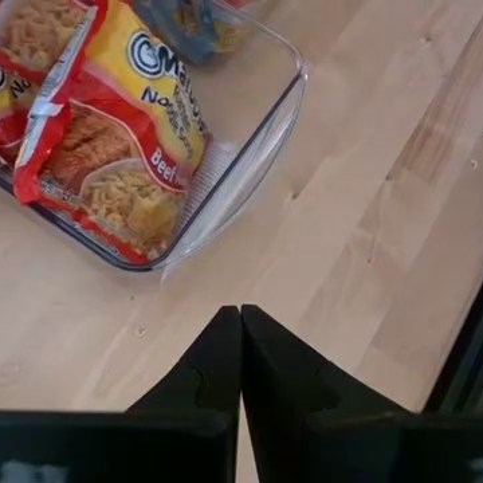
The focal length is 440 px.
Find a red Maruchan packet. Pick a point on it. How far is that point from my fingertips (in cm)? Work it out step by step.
Where the fingertips would meet: pixel (236, 321), depth ≈ 11.0 cm
Red Maruchan packet: pixel (109, 173), depth ≈ 21.6 cm
Forward = object depth - fingertip depth = 21.6 - 11.0 = 10.6 cm
Right of the fingertips ≈ -5.3 cm
Down from the fingertips ≈ -5.5 cm
Straight-line distance = sqrt(forward^2 + right^2 + down^2) = sqrt(10.6^2 + (-5.3)^2 + (-5.5)^2) = 13.1 cm
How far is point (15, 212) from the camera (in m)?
0.303
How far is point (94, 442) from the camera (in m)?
0.035
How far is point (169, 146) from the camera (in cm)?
23.2
